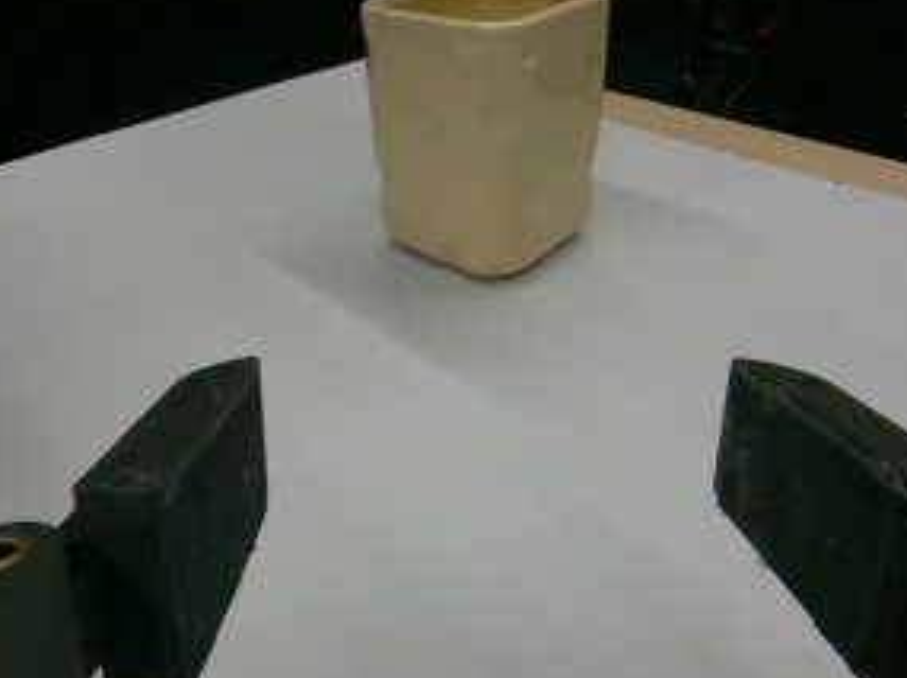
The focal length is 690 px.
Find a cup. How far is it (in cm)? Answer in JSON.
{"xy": [485, 46], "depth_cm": 24.0}
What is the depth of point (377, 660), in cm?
17.4
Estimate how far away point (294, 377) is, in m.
0.265
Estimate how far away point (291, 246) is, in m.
0.347
